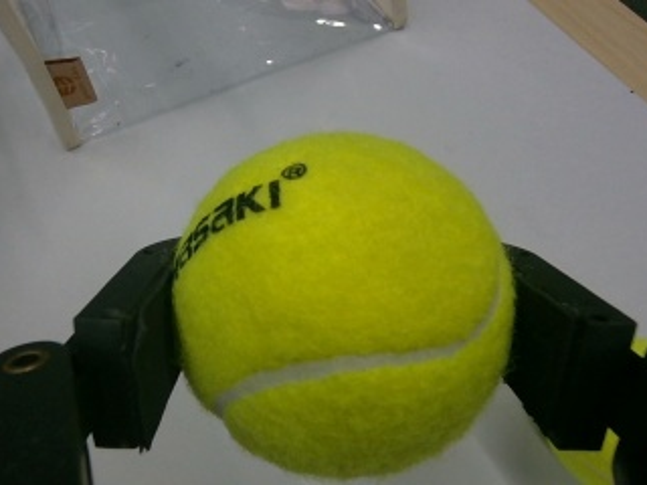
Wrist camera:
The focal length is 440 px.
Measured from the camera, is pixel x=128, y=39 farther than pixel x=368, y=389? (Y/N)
Y.

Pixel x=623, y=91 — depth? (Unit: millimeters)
315 mm, roughly.

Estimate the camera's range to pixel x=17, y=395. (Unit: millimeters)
Maybe 54 mm.

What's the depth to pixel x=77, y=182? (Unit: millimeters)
Roughly 251 mm from the viewpoint.

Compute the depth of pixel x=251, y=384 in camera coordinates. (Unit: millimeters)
Pixel x=251, y=384 sits about 66 mm away.

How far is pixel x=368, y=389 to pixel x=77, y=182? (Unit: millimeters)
My estimate is 249 mm.

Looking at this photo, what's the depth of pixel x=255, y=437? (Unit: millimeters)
The camera is 69 mm from pixel x=255, y=437.

